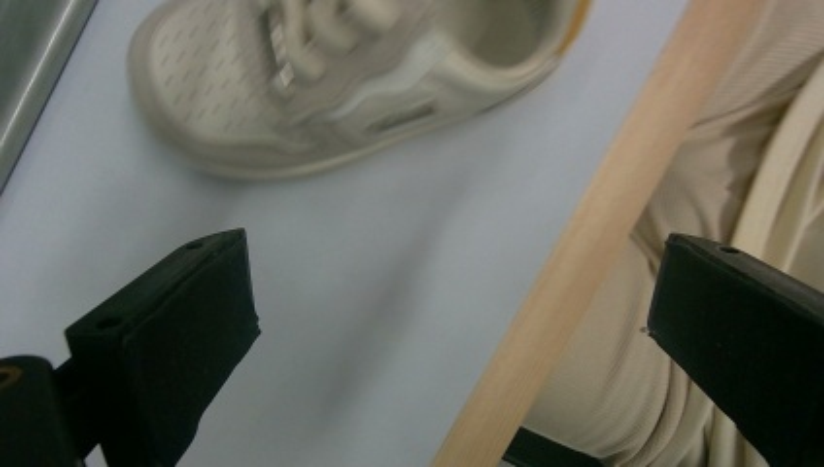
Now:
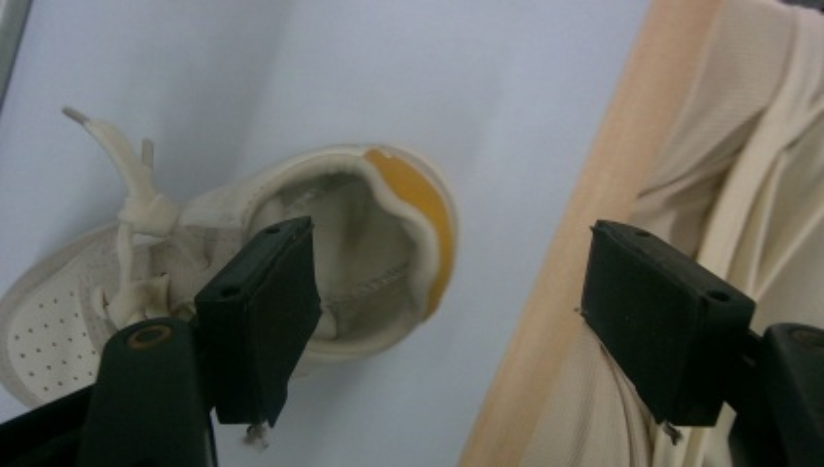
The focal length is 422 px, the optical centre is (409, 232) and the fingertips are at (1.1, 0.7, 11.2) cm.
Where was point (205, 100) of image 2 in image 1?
out of view
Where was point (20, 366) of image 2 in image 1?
[157, 68]
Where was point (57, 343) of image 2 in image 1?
[203, 45]
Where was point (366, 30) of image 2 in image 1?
out of view
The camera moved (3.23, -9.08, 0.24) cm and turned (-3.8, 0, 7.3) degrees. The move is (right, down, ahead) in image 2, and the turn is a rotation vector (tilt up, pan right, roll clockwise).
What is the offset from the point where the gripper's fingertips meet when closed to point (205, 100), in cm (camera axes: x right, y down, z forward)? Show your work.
Same point in image 1: out of view, so can't triangulate
Estimated depth ~ 16.1 cm
Right of the camera = (x - centre x) * depth / focal length = (205 - 409) * 16.1 / 422 = -7.8 cm
Down from the camera = (y - centre y) * depth / focal length = (100 - 232) * 16.1 / 422 = -5.0 cm
Offset = (right, down, depth) - fingertips = (-7.8, -5.0, 16.1) - (1.1, 0.7, 11.2) = (-8.9, -5.7, 4.9) cm
Is that point where the fingertips would close? no
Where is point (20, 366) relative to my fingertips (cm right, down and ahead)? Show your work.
Same point in image 1: (157, 68)
Lens distortion: small
With the camera's turn undone = (157, 68) rotated by (3.8, 0, -7.3) degrees = (129, 70)
Parallax in y = 70 - 366 = -296 px
Pixels from centre = 70 - 232 = -162 px
Depth = (focal length * move down - pixels from centre * move ahead) / parallax = (422 * (-9.08) - (-162) * 0.24) / (-296) = (-3831.76 - (-38.88)) / (-296) = -3792.88 / (-296) = 12.8 cm
Right of the camera = (x - centre x) * depth / focal length = (20 - 409) * 12.8 / 422 = -11.8 cm
Down from the camera = (y - centre y) * depth / focal length = (366 - 232) * 12.8 / 422 = 4.1 cm
Offset = (right, down, depth) - fingertips = (-11.8, 4.1, 12.8) - (1.1, 0.7, 11.2) = (-12.9, 3.4, 1.6) cm
Is that point where the fingertips would close? no
